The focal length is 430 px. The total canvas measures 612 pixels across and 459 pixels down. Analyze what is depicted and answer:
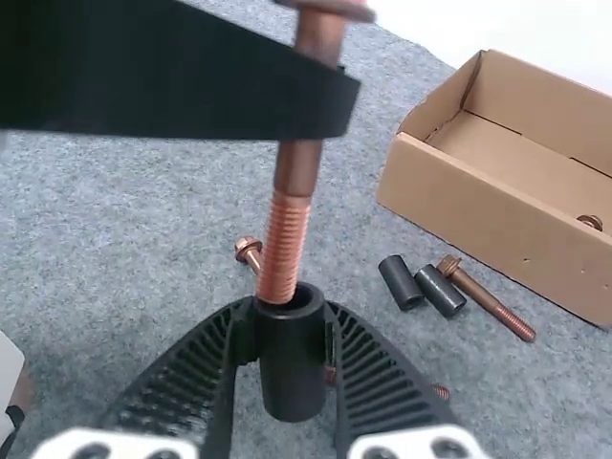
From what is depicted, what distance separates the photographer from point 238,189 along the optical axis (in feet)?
1.110

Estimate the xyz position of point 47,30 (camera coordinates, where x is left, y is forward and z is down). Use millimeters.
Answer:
(28, 45, -21)

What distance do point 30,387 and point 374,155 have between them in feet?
0.983

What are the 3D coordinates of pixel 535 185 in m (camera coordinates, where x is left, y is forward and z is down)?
(-0.196, 0.385, -0.039)

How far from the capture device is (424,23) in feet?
1.705

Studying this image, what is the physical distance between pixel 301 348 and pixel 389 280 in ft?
0.575

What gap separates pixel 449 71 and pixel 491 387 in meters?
0.376

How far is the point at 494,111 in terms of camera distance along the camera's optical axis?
0.432 m

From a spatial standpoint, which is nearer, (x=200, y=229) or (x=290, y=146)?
(x=290, y=146)

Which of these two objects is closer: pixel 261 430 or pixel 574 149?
pixel 261 430

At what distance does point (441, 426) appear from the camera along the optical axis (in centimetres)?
7.8

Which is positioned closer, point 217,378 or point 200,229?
point 217,378

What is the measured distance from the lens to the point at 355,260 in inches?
12.16

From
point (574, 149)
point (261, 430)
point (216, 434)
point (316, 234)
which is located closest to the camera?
point (216, 434)

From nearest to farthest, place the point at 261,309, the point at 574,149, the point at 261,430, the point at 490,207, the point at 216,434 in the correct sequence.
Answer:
the point at 216,434 → the point at 261,309 → the point at 261,430 → the point at 490,207 → the point at 574,149

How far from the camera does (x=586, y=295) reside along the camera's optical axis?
0.285 m

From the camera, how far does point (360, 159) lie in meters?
0.382

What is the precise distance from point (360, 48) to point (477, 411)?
0.417 metres

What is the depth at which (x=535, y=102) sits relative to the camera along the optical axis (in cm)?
40.6

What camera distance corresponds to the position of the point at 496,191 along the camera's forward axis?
0.914 feet

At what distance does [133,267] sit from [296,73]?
0.248 m

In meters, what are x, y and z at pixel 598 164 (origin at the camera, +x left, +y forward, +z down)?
(-0.265, 0.405, -0.061)

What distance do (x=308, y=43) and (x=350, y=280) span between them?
8.71 inches
